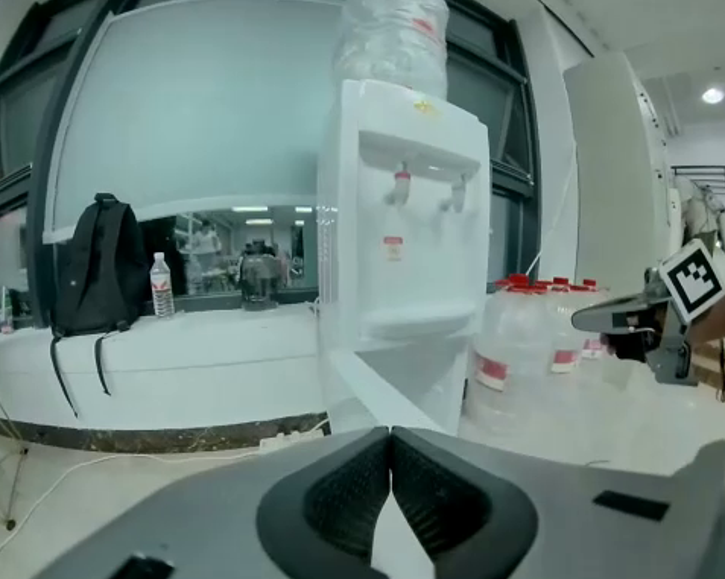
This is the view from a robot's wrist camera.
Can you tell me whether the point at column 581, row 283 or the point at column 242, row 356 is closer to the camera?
the point at column 242, row 356
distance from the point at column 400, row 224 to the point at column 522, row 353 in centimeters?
53.3 cm
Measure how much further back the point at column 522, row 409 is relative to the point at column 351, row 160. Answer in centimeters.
26.0 cm
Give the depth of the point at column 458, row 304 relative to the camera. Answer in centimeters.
41.3 cm
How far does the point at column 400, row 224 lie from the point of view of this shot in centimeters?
38.0 cm
